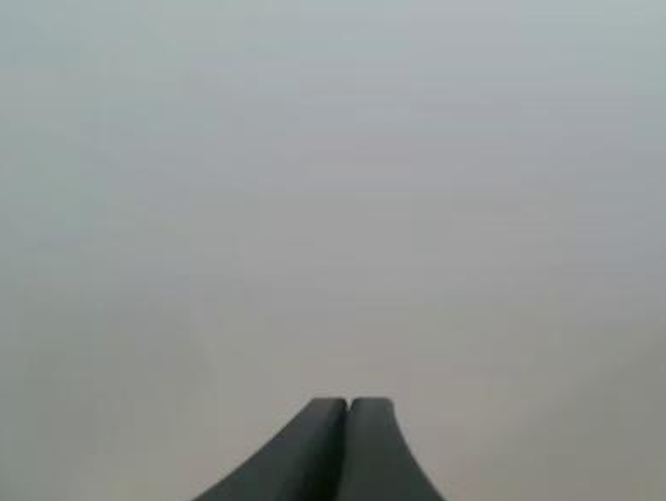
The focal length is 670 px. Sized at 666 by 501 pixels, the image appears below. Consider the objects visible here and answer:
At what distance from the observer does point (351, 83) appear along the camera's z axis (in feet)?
1.636

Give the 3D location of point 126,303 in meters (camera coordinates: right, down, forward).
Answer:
(-0.165, 0.043, 0.569)

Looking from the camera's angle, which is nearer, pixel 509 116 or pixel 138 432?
pixel 509 116

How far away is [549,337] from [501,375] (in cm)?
5.0

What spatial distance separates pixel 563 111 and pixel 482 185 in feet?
0.268

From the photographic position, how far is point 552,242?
1.664ft

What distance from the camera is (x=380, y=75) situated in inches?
19.46

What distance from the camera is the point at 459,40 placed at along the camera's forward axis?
476 mm

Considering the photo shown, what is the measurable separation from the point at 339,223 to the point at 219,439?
0.215 meters

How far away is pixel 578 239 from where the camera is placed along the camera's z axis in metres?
0.504

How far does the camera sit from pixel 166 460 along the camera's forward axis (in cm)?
59.5

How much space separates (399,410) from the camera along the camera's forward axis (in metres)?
0.554

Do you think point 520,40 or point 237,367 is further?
point 237,367

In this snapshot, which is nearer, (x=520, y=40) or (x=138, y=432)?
(x=520, y=40)

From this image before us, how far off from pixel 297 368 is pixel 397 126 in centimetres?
21.3

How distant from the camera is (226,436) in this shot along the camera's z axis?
0.583 metres

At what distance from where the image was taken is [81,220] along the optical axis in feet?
1.823

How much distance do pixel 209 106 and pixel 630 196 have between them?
1.069ft

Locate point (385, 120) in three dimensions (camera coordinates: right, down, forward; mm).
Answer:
(40, -97, 502)

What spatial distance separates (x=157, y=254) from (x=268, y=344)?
4.44 inches

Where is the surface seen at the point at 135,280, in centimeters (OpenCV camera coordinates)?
(-15.7, 2.4, 56.3)
